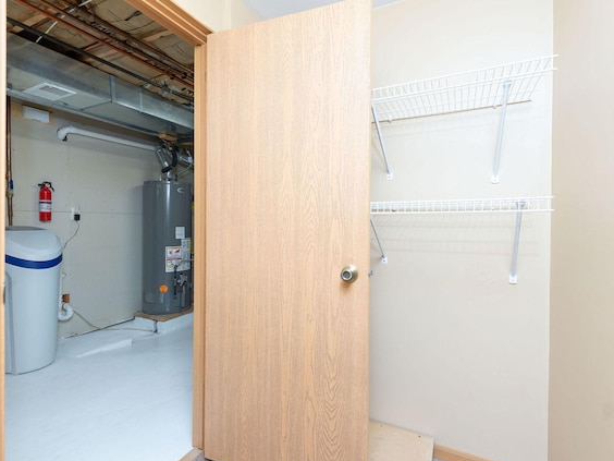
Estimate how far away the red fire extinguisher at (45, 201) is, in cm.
287.3
